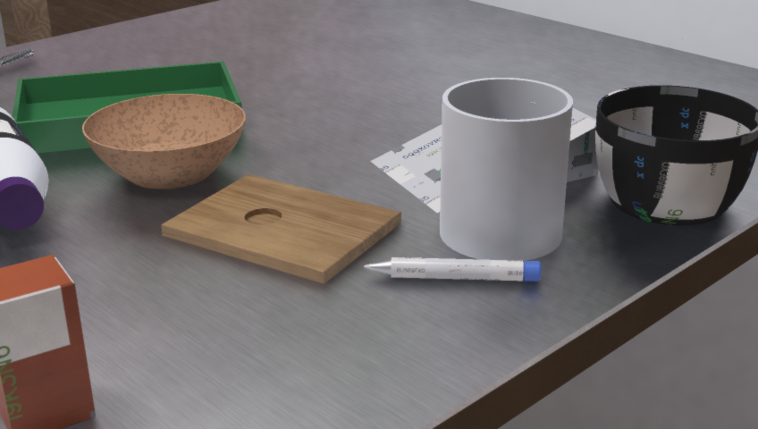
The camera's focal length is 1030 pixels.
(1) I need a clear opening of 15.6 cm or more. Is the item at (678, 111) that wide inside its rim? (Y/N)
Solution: N.
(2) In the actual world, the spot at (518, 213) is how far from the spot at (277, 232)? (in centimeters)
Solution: 14.7 cm.
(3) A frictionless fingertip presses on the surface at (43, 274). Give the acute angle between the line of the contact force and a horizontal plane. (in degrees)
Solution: 90°.
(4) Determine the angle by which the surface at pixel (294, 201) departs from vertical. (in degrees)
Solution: 90°.
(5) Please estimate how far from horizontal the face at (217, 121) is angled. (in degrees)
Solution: 58°.
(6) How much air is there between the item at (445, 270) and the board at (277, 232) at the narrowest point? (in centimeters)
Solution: 1.5 cm.
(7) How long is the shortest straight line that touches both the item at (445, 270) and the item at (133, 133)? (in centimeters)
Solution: 15.3 cm.
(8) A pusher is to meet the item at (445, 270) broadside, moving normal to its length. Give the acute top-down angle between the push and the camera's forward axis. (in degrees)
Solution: 4°.
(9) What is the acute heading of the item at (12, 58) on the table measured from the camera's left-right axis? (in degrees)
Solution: 57°.
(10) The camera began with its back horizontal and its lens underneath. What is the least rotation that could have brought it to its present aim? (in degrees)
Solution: 64°.
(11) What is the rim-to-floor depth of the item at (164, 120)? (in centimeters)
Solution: 3.0 cm.
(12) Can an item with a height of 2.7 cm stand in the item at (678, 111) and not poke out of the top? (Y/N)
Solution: Y.
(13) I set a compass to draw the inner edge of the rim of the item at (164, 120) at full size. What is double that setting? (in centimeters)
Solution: 10.9 cm.
